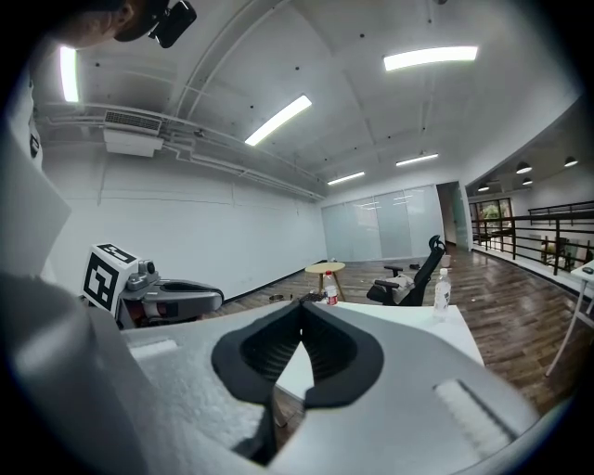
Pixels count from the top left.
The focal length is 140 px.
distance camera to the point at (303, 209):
16.4 ft
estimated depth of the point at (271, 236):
12.3 ft
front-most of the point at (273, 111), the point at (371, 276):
the point at (273, 111)
